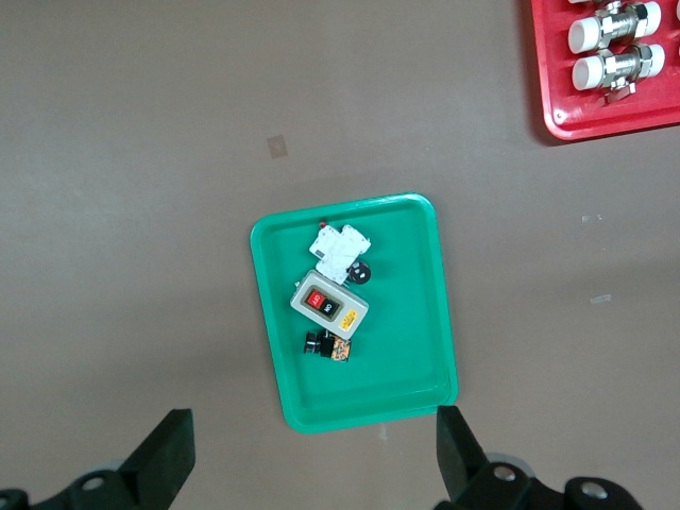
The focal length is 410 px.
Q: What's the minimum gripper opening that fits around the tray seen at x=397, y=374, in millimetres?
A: Approximately 262 millimetres.
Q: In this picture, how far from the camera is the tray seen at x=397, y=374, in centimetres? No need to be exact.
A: Close to 64 centimetres.
